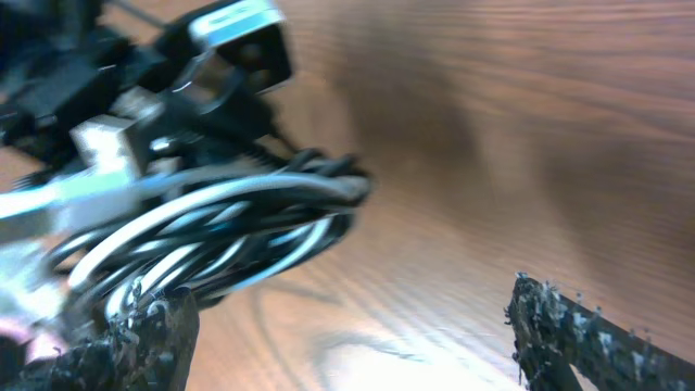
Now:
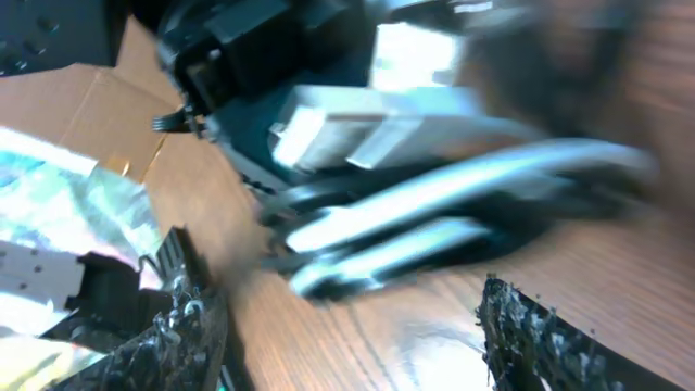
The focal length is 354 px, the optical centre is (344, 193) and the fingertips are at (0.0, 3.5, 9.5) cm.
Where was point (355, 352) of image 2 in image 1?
[273, 376]
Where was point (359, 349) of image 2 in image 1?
[276, 372]
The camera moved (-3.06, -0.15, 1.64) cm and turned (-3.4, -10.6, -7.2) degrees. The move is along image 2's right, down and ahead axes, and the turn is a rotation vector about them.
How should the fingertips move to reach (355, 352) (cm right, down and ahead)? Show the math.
Match in image 1: (273, 376)
Lens distortion: small
With the camera's turn undone = (273, 376) rotated by (3.4, 10.6, 7.2) degrees = (320, 340)
Disparity in x = 320 - 355 = -35 px
Pixels from centre = 320 - 344 = -24 px
Depth = (focal length * move right - pixels from centre * move ahead) / disparity = (354 * (-3.06) - (-24) * 1.64) / (-35) = (-1083.24 - (-39.36)) / (-35) = -1043.88 / (-35) = 29.8 cm
Right of the camera = (x - centre x) * depth / focal length = (355 - 344) * 29.8 / 354 = 0.9 cm
Down from the camera = (y - centre y) * depth / focal length = (352 - 193) * 29.8 / 354 = 13.4 cm
Offset = (right, down, depth) - fingertips = (0.9, 13.4, 29.8) - (0.0, 3.5, 9.5) = (0.9, 9.9, 20.3) cm
Between the fingers? no
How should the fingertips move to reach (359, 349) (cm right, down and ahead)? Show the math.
Match in image 1: (276, 372)
Lens distortion: small
With the camera's turn undone = (276, 372) rotated by (3.4, 10.6, 7.2) degrees = (324, 337)
Disparity in x = 324 - 359 = -35 px
Pixels from centre = 324 - 344 = -20 px
Depth = (focal length * move right - pixels from centre * move ahead) / disparity = (354 * (-3.06) - (-20) * 1.64) / (-35) = (-1083.24 - (-32.8)) / (-35) = -1050.44 / (-35) = 30.0 cm
Right of the camera = (x - centre x) * depth / focal length = (359 - 344) * 30.0 / 354 = 1.3 cm
Down from the camera = (y - centre y) * depth / focal length = (349 - 193) * 30.0 / 354 = 13.2 cm
Offset = (right, down, depth) - fingertips = (1.3, 13.2, 30.0) - (0.0, 3.5, 9.5) = (1.3, 9.7, 20.5) cm
Between the fingers? no
